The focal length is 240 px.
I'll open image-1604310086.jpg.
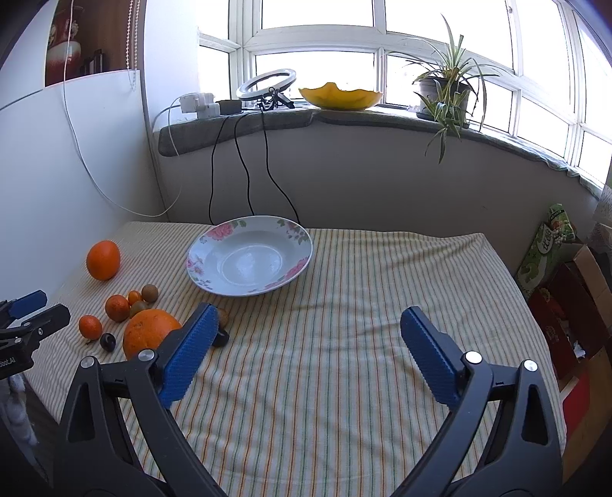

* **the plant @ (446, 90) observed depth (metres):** 0.319
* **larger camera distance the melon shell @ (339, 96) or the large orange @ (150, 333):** melon shell
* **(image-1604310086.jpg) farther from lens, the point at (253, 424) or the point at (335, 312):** point at (335, 312)
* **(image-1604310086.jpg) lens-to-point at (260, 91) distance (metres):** 0.693
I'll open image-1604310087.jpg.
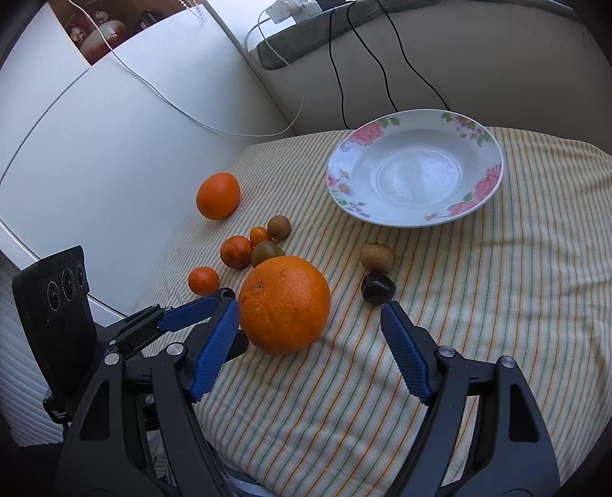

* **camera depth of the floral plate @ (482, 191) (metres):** 0.142
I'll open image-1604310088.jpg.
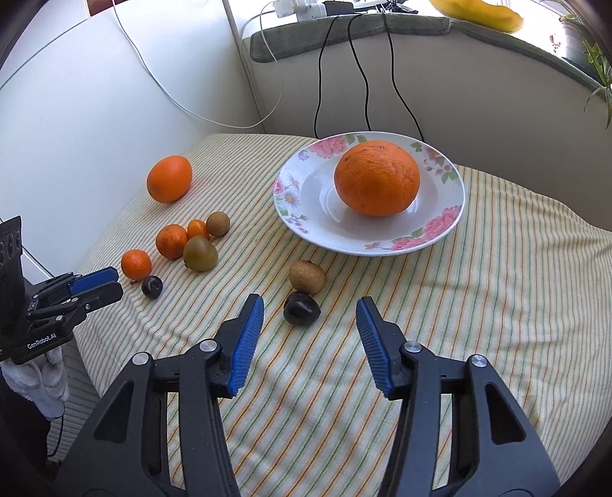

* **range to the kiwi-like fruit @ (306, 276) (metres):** 0.163
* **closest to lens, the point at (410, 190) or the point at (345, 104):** point at (410, 190)
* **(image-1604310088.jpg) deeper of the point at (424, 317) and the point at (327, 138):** point at (327, 138)
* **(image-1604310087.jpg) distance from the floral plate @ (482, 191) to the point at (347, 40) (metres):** 0.365
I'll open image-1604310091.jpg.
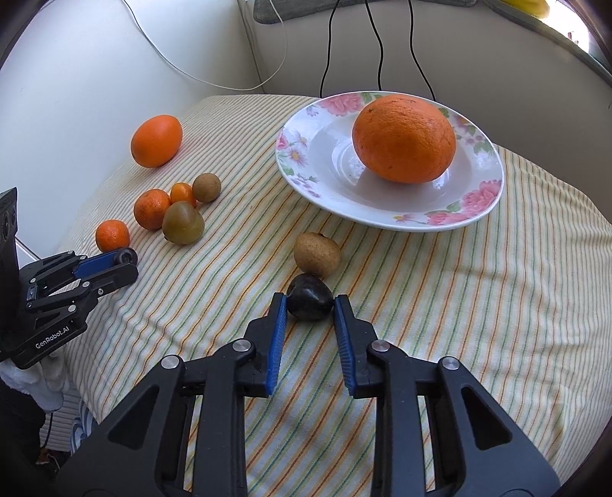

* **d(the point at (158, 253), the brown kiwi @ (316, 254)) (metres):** 0.136
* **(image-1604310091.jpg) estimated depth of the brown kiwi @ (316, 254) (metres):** 0.123
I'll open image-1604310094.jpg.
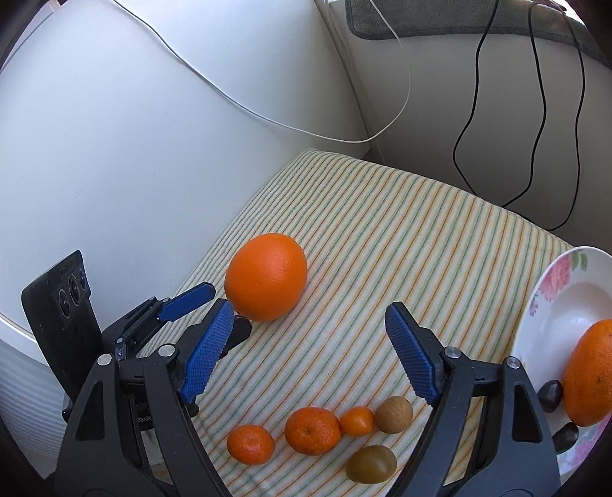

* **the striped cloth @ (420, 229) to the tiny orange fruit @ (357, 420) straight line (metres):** 0.159
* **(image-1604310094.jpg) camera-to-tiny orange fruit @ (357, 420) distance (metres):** 0.114
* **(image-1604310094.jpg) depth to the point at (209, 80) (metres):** 0.199
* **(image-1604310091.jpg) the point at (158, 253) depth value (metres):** 0.168
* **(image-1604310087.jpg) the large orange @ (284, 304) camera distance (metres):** 0.137
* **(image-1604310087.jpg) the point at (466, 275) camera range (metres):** 0.143
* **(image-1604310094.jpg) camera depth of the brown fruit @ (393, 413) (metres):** 0.109
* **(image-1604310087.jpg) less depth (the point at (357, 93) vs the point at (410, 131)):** point at (410, 131)
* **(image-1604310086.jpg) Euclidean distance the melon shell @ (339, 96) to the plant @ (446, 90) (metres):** 0.217
